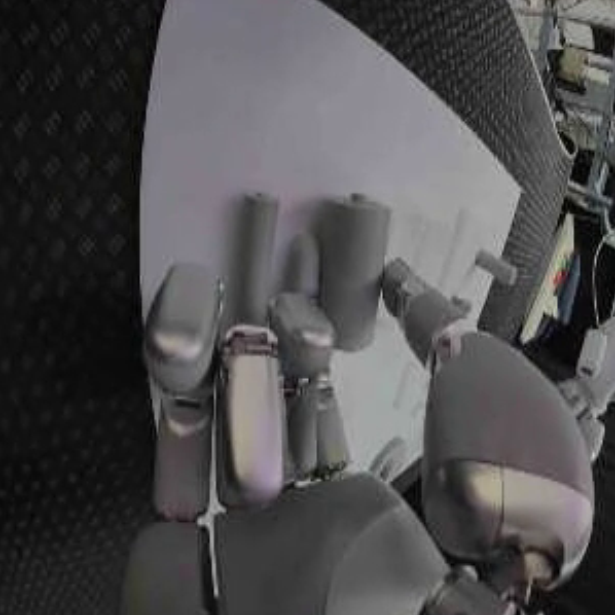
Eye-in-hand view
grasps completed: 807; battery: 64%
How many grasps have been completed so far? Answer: 807 grasps have been completed so far.
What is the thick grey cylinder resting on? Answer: The thick grey cylinder is on the pale, sheet-like surface.
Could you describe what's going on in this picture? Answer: A grey robotic hand with several jointed fingers reaches over a pale sheet-like surface where a few grey objects lie, including a thick cylinder. Around the pale surface is a dark, textured covering. Cluttered equipment and cables can be seen off to the right.
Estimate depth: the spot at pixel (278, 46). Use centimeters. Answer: 9.3 cm.
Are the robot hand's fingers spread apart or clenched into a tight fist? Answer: Not in a tight fist
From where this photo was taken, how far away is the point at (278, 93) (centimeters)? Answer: 10.1 cm.
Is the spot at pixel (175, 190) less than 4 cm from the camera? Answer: No.
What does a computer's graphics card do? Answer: A graphics card processes and produces the images shown on a computer's screen.
